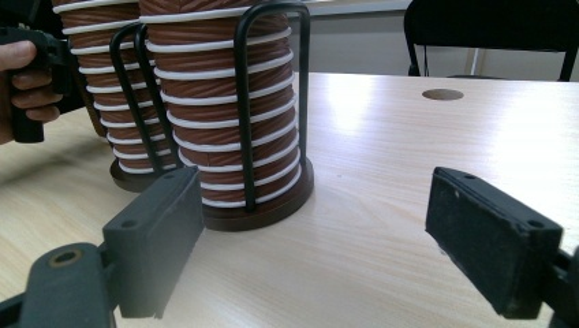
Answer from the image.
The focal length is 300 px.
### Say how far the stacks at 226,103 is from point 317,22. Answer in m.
1.64 metres

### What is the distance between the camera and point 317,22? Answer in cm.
161 centimetres

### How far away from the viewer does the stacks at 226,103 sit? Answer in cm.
16 centimetres

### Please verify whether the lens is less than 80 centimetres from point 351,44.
no

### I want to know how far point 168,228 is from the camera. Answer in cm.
7 centimetres

